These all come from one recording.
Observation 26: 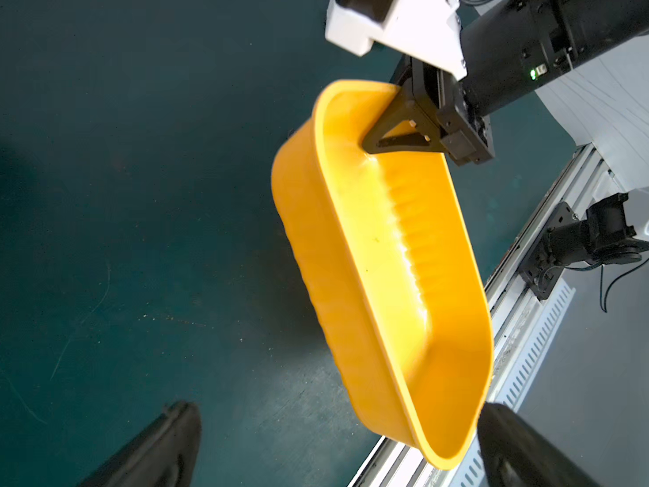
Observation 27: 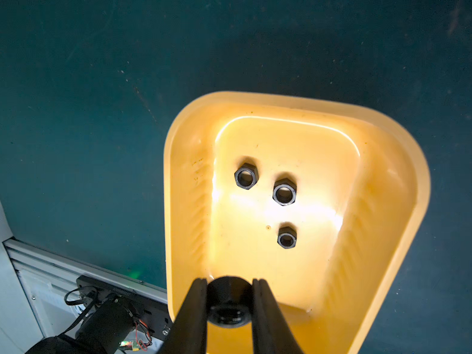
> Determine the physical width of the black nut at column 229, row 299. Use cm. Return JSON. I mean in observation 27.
{"result_cm": 1.8}
